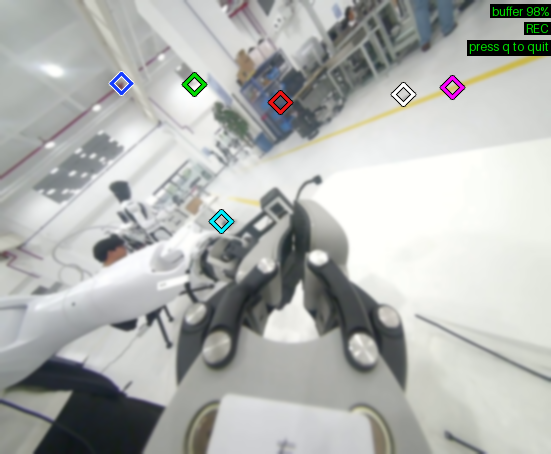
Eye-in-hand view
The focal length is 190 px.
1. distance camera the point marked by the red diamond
I'd estimate 4.41 m.
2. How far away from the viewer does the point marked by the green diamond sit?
Roughly 5.48 m.
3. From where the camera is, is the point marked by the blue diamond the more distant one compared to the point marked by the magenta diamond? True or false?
True.
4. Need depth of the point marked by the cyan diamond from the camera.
I'd estimate 3.36 m.
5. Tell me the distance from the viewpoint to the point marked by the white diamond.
Roughly 2.28 m from the viewpoint.
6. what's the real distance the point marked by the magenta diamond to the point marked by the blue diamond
Looks like 7.08 m.
